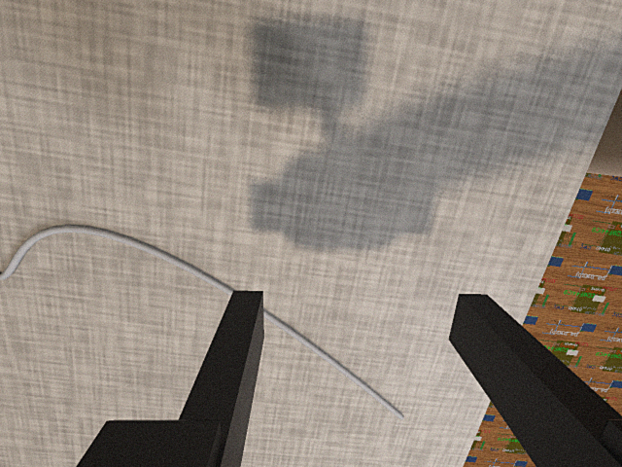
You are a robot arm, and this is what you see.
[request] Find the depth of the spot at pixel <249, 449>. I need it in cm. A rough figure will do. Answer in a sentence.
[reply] Relative to the camera, the spot at pixel <249, 449> sits at a depth of 27 centimeters.
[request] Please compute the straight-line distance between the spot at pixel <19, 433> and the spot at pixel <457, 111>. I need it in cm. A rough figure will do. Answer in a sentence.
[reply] The spot at pixel <457, 111> lies at a distance from the spot at pixel <19, 433> of about 43 centimeters.
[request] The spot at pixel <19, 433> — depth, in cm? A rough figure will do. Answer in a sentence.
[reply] Looking through the camera, the spot at pixel <19, 433> is about 26 centimeters away.
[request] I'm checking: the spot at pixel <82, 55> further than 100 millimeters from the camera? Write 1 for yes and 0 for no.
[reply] 1
